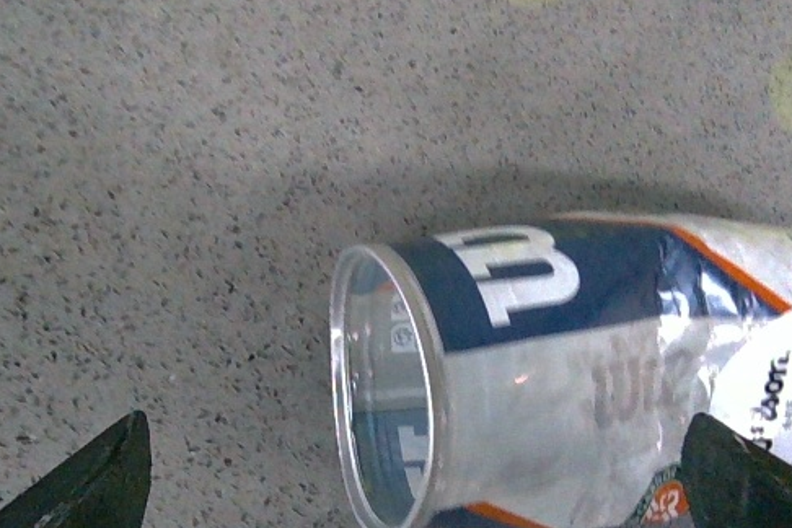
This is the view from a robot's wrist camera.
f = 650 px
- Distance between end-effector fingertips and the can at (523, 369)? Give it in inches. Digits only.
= 1.8
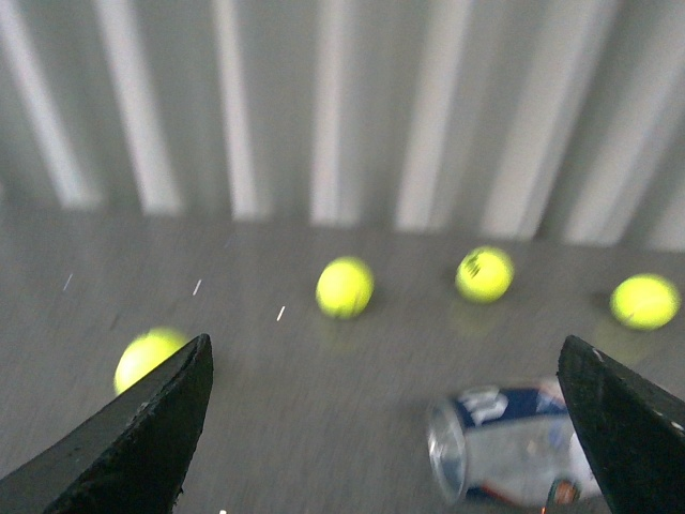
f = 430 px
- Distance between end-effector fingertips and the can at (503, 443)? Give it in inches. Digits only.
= 10.0
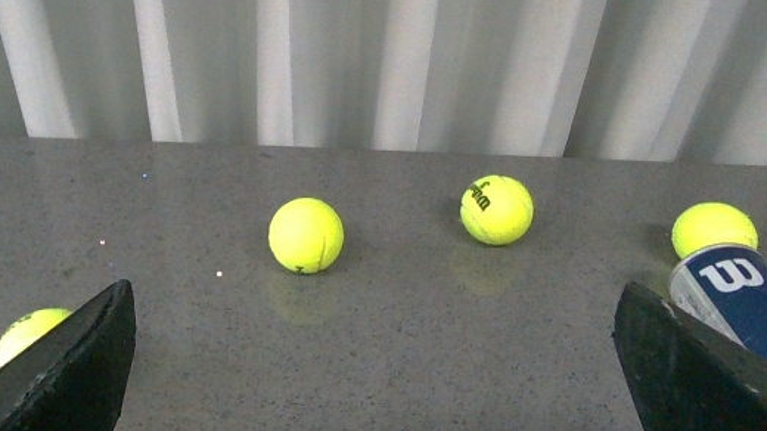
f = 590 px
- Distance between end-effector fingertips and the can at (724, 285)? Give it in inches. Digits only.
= 16.5
